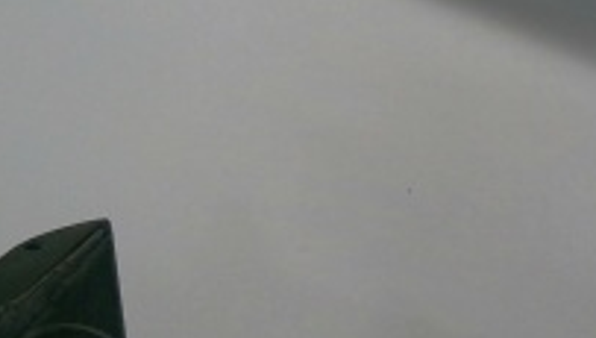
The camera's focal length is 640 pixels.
distance from camera to the surface at (415,24) (centimeters): 19.9
distance the surface at (415,24) to the surface at (594,63) (centimeters): 5.5
measured depth of the surface at (409,310) (centimeters): 14.6
